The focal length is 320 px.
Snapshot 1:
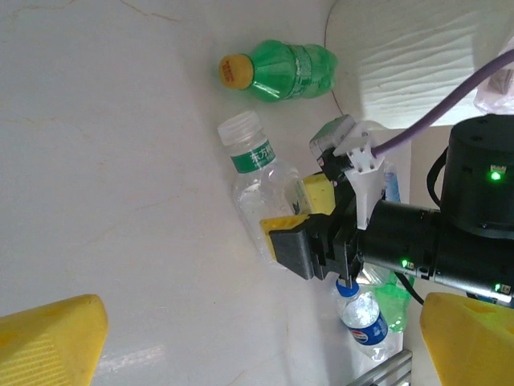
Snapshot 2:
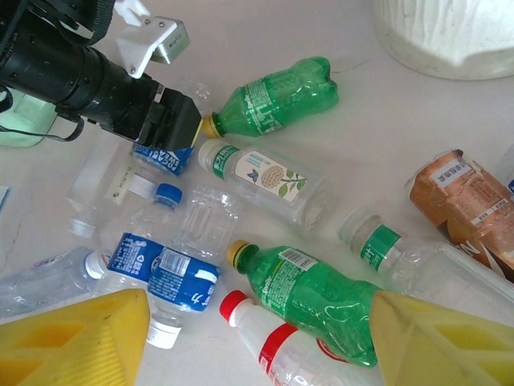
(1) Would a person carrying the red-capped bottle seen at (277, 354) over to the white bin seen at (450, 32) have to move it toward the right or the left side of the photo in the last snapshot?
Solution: Right
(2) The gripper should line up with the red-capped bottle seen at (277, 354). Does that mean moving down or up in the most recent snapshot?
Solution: Down
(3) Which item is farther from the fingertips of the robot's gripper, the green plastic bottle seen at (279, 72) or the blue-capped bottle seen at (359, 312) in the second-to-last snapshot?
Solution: The blue-capped bottle
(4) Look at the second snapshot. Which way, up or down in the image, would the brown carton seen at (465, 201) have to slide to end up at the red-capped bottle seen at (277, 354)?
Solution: Down
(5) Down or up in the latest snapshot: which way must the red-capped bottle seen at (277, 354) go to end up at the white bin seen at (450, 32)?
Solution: Up
